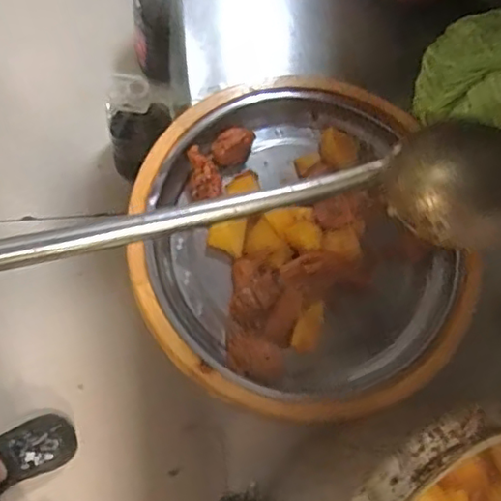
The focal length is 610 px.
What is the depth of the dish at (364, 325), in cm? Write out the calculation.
Edges: (124, 252), (478, 254)
True size ≈ 36.8 cm
Size in pixels = √((478 - 124)² + (254 - 252)²) = 354 px
Distance from the camera = focal length · true size / size in pixels = 610 · 36.8 / 354 = 63.4 cm
